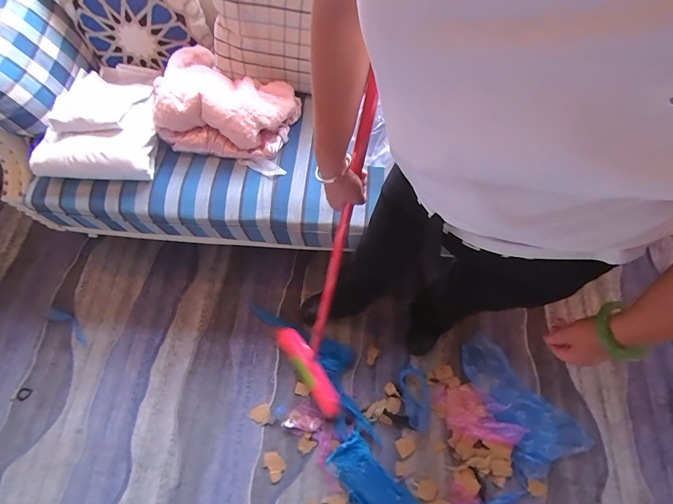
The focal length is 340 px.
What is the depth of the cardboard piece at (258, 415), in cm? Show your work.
Endpoints: (264, 403), (264, 425)
Real size: about 7.7 cm
Size in the image = 425 - 403 = 22 px
Depth = focal length * real size / size in the image = 340 * 7.7 / 22 = 119.0 cm
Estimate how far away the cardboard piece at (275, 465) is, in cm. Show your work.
Endpoints: (266, 452), (279, 481)
Real size: about 10.3 cm
Size in the image = sqrt((279 - 266)^2 + (481 - 452)^2) = 32 px
Depth = focal length * real size / size in the image = 340 * 10.3 / 32 = 109.4 cm
